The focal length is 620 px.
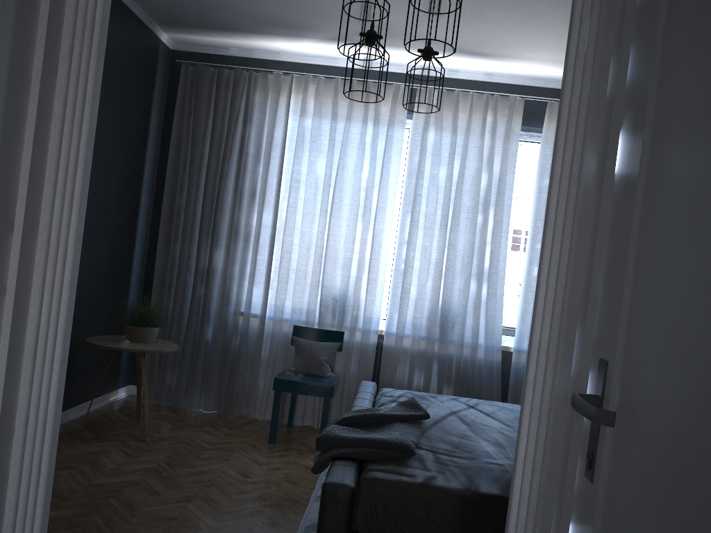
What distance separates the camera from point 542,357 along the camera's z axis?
1217 mm

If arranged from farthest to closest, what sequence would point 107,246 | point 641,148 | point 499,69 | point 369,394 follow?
point 499,69 → point 107,246 → point 369,394 → point 641,148

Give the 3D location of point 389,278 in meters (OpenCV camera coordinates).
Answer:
(0.30, 0.02, 5.29)

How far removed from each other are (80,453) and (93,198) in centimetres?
171

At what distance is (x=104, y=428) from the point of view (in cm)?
419

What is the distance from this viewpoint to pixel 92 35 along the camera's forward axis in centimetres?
129

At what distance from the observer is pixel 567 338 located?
1187mm

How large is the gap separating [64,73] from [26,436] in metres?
0.76

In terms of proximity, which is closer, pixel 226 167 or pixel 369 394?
pixel 369 394

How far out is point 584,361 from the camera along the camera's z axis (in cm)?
113

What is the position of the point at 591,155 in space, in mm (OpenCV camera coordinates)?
(453, -233, 1184)

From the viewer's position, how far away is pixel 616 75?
1139mm

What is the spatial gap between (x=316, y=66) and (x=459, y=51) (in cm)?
122

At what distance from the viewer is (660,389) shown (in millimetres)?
852

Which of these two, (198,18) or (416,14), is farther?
(198,18)

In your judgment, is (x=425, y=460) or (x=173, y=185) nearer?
(x=425, y=460)

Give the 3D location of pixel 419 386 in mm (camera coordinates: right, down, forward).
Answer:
(500, 865, 4843)

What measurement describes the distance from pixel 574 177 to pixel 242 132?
4.08m

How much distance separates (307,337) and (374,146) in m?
1.59

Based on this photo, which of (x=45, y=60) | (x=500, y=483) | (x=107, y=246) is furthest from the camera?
(x=107, y=246)

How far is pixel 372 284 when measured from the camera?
15.9 ft

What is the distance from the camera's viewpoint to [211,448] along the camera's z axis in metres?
4.04

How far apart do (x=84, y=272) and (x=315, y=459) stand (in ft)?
8.64
